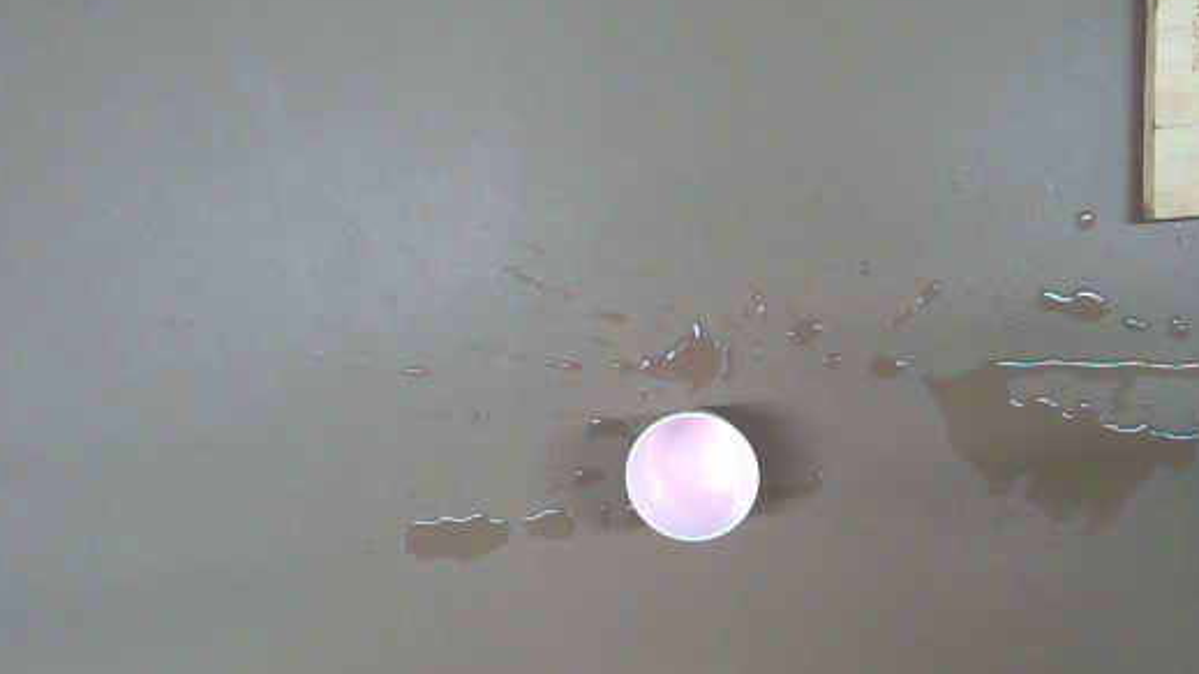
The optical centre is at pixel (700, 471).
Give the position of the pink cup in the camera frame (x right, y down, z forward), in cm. -0.7, -0.3, 55.5
